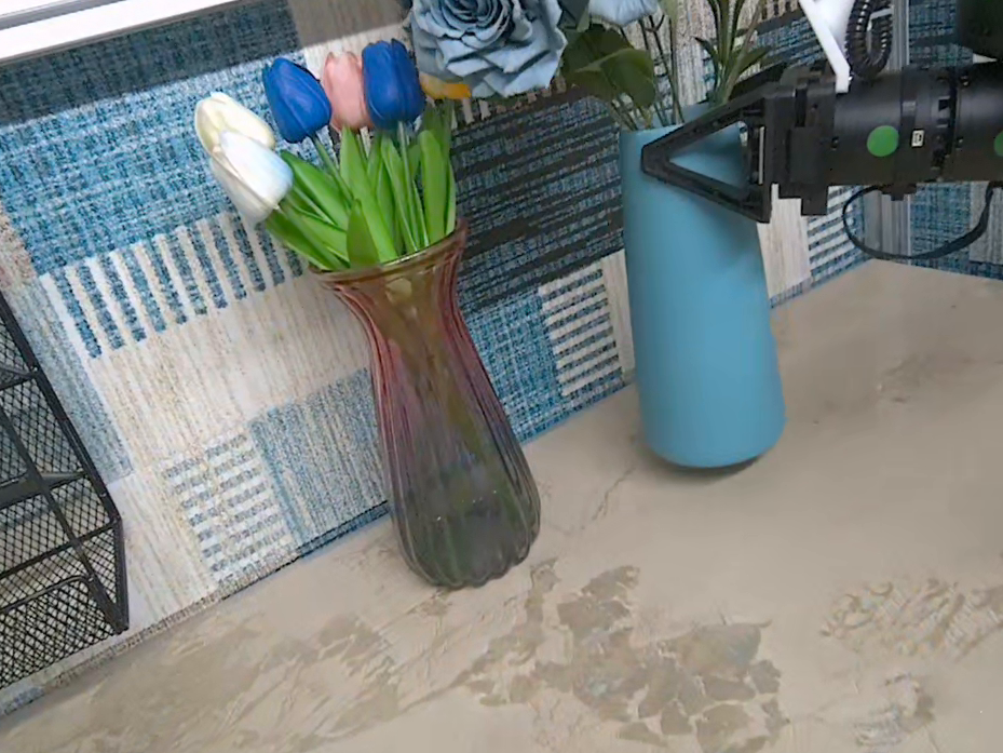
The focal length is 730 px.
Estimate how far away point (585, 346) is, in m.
0.69
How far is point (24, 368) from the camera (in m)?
0.45
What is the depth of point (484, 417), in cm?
47.1
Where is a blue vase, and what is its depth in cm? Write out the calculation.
Pixel: (708, 379)
Endpoints: (681, 189), (720, 467)
Span in pixels = sqrt((720 - 681)^2 + (467 - 189)^2) = 281 px
True span: about 18.1 cm
Depth = focal length * true span / span in pixels = 730 * 18.1 / 281 = 47.0 cm
